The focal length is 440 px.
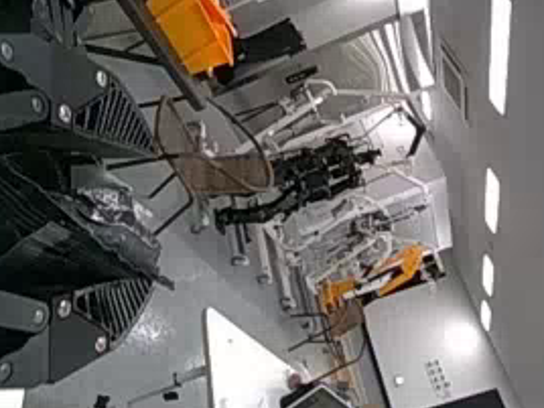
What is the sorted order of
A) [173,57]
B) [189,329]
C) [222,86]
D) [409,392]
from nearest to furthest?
1. [173,57]
2. [189,329]
3. [222,86]
4. [409,392]

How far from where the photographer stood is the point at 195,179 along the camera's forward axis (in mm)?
2131

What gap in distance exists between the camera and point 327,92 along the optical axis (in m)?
3.63

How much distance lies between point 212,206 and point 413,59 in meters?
3.86

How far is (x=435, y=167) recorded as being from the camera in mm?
7251

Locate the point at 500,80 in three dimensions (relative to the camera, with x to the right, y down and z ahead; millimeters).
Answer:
(2159, -1171, 4029)

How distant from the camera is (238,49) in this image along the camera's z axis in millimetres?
5463

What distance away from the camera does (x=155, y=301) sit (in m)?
2.29

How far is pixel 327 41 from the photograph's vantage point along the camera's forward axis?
201.46 inches

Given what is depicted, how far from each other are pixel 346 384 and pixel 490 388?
15.178 ft

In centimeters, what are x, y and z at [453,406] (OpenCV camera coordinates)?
(349.9, 390.9, 821.1)

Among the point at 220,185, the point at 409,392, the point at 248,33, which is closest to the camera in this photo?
the point at 220,185

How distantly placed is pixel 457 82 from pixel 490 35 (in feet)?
4.08

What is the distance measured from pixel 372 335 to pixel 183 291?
6958mm

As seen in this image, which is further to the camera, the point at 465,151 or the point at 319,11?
the point at 465,151

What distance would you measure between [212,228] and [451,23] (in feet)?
11.75

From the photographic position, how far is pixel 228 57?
1.51 metres

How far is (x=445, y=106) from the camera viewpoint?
613.2cm

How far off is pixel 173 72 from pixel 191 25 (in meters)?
0.16

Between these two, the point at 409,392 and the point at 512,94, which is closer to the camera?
the point at 512,94

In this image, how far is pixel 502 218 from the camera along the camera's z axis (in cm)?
545.8

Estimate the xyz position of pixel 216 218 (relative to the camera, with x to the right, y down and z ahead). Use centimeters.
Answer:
(-43.4, 11.3, 352.4)

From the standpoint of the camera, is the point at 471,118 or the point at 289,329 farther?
the point at 471,118
